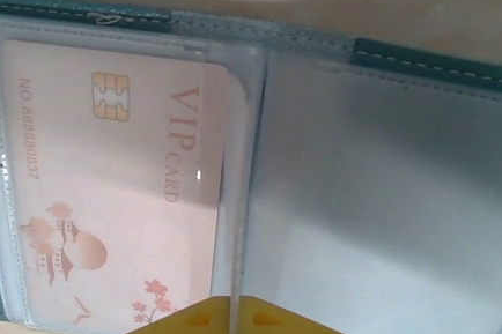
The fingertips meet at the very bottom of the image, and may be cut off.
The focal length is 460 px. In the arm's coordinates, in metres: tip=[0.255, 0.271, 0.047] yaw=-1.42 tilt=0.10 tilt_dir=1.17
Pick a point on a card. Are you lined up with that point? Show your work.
Card: pixel (116, 135)
Where the gripper would land: (242, 234)
Error right in the picture: about -0.031 m
Error up in the picture: about 0.027 m
Picture right, in the arm's axes = (cos(yaw), sin(yaw)) = (cos(-1.42), sin(-1.42)) = (0.150, -0.989)
Picture up, in the arm's axes = (-sin(yaw), cos(yaw)) = (0.989, 0.150)
Move = error right * picture right + error up * picture up = -0.031 * (0.150, -0.989) + 0.027 * (0.989, 0.150) = (0.022, 0.035) m
Target = tip + move = (0.255, 0.271) + (0.022, 0.035) = (0.277, 0.306) m
Distance to move = sqrt(0.022^2 + 0.035^2) = 0.041 m
Lined up (within 0.02 m)? 0.041 >= 0.02, so no
